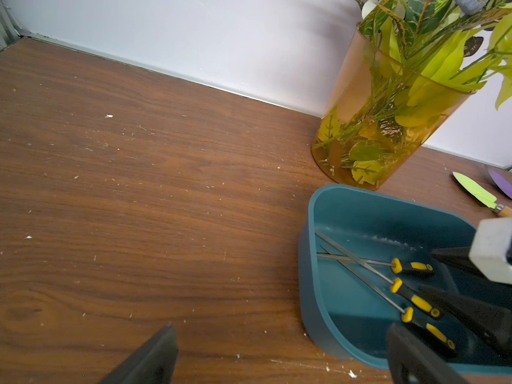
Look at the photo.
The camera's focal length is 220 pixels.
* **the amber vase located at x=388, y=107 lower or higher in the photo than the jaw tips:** Higher.
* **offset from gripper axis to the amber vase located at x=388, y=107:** Right: 13.8 centimetres / up: 7.2 centimetres.
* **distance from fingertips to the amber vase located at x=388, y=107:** 28.1 centimetres.
